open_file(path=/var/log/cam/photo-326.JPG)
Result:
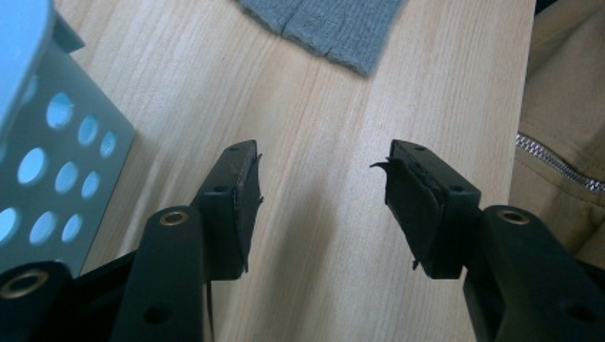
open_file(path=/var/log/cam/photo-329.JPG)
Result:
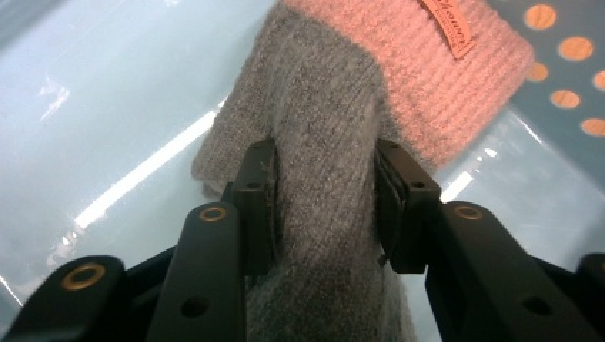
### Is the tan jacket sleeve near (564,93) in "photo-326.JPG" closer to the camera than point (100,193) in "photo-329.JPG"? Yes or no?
No.

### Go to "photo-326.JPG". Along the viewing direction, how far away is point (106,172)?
113 millimeters.

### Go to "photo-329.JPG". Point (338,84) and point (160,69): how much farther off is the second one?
40 millimeters.

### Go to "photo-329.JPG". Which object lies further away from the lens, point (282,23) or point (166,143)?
Point (166,143).

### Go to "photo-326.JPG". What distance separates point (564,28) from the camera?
221 millimeters.

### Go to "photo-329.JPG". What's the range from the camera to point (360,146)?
87 millimeters.

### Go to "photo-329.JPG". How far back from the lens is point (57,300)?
52 millimeters.

